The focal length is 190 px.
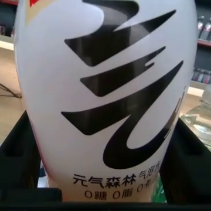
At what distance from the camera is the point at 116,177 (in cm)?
7.5

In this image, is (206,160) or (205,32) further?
(205,32)

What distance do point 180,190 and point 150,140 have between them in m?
0.025

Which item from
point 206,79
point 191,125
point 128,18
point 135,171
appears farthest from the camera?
point 206,79

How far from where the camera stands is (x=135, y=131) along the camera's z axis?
0.068m

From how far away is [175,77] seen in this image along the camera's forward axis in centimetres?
6.4

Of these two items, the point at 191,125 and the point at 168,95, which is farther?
the point at 191,125

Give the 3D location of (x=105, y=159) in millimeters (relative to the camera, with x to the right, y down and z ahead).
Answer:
(0, 20, 70)

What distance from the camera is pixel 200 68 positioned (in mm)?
1665

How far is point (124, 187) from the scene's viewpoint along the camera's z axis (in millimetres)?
79

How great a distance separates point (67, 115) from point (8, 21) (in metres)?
1.976

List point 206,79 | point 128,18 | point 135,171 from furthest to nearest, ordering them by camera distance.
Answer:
point 206,79 → point 135,171 → point 128,18

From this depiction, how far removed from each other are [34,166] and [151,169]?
5.1 centimetres

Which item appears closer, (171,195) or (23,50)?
(23,50)

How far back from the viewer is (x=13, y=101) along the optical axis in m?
0.527

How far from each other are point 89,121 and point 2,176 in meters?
0.037

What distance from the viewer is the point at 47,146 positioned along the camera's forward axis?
73 millimetres

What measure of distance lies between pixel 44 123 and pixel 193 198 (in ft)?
0.191

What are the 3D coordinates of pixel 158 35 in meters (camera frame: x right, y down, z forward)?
(0.015, -0.020, 0.056)

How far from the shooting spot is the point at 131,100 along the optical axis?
0.203 ft

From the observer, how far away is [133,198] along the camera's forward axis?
8.6 cm

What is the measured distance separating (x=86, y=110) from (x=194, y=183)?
46 millimetres

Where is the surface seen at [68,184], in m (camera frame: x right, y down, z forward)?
(-0.016, 0.033, 0.078)
